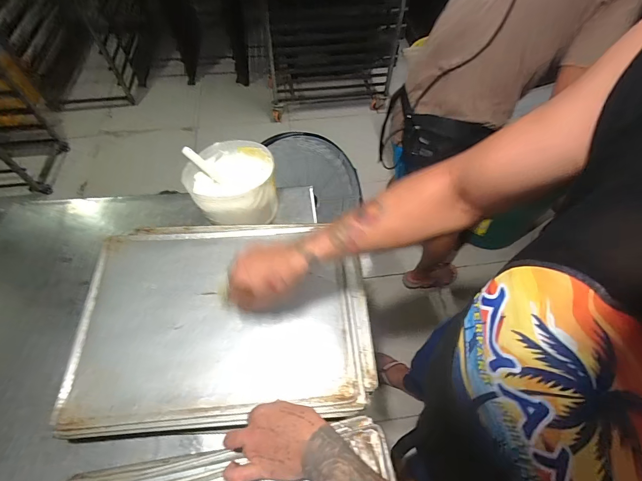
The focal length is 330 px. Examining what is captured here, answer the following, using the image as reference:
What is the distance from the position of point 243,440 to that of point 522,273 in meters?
0.38

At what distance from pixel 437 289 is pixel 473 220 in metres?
1.17

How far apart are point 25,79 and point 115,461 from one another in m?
2.45

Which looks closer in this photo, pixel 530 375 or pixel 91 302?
pixel 530 375

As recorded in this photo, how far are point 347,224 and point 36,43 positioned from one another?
2521 millimetres

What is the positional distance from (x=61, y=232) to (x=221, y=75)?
1871 mm

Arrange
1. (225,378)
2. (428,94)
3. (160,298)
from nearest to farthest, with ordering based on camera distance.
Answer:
(225,378) < (160,298) < (428,94)

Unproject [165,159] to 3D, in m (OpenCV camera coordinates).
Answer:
(-1.022, -0.536, 2.177)

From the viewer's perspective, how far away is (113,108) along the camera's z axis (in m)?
2.13

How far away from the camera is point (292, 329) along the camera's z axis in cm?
56.8

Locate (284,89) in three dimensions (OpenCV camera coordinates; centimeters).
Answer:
(-22.6, -92.7, 203.0)

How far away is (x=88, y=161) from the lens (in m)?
2.02

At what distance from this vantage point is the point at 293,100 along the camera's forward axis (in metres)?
2.07

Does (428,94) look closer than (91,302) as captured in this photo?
No

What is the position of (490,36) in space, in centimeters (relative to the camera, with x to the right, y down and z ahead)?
(37.2, -44.9, 72.7)

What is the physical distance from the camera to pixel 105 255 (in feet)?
2.03

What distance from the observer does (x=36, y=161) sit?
6.148 feet

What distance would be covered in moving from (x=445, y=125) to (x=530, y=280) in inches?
24.74

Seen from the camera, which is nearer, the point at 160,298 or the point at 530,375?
the point at 530,375

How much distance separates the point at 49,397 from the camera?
567 millimetres

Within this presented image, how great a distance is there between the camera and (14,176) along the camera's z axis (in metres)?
1.64

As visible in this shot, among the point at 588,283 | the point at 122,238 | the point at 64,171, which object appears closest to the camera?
the point at 588,283

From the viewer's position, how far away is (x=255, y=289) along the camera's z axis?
1.513ft
